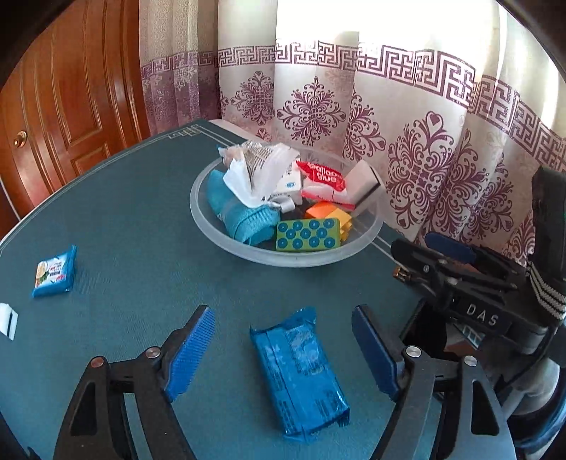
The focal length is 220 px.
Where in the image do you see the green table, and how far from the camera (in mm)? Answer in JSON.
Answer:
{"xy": [142, 212], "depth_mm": 251}

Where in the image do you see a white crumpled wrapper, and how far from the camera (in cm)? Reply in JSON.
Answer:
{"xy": [258, 169], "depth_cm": 19.0}

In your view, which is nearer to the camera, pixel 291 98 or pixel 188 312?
pixel 188 312

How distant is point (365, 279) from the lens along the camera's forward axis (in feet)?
0.685

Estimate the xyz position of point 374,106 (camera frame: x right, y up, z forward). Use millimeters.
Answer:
(120, 189, 227)

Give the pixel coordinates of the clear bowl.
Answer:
(226, 241)

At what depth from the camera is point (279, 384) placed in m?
0.119

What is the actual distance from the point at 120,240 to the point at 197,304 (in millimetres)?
148

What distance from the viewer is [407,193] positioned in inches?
8.72

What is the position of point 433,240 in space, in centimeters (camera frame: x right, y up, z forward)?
(15.2, 0.8, 18.6)

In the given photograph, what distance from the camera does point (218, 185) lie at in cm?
22.6

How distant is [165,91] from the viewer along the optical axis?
39.9 cm

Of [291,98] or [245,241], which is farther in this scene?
[291,98]

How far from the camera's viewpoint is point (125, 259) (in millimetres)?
202

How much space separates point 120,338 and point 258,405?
0.137 meters

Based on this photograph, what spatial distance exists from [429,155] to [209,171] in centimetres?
25.9

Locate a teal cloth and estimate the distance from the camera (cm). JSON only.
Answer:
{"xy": [240, 215], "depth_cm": 19.5}

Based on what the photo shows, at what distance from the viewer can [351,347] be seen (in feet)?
0.537

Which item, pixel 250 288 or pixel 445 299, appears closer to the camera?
pixel 445 299

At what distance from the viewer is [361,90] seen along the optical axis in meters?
0.226

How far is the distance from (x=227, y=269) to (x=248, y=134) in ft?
1.118

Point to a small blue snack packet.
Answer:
(53,272)

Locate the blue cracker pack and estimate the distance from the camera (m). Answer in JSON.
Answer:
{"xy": [299, 373], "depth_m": 0.122}
